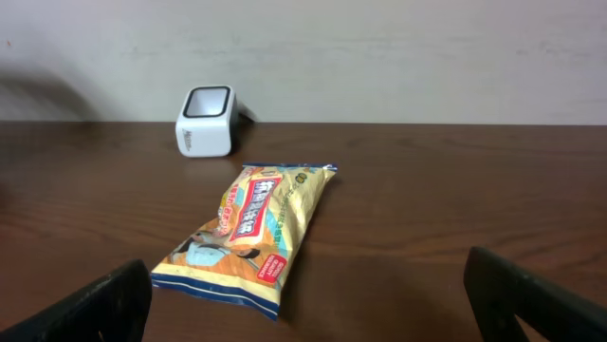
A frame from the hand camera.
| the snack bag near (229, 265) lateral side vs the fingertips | left |
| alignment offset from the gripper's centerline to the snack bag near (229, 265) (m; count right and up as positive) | [-0.060, -0.106] |
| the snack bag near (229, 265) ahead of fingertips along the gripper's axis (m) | 0.126 |
